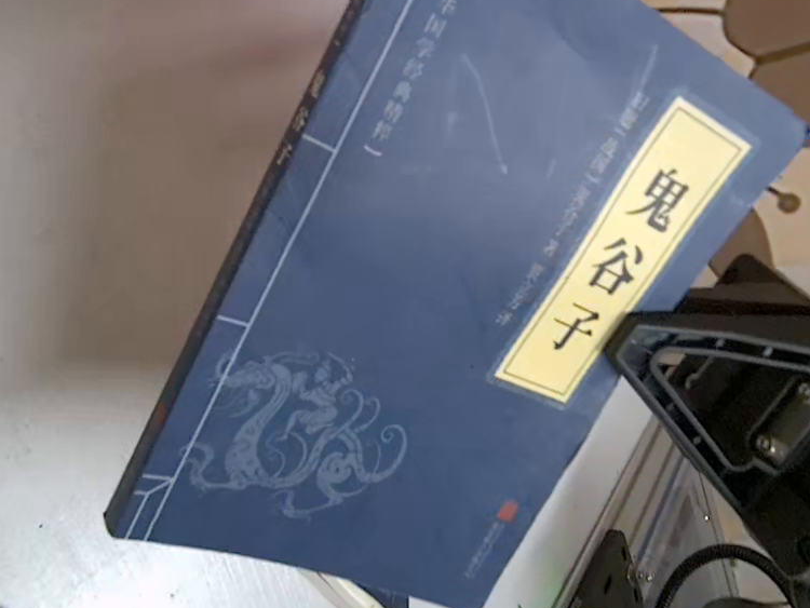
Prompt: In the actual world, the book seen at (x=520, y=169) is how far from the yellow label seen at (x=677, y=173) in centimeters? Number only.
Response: 5.4

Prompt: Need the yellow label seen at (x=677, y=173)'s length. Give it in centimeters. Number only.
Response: 9.7

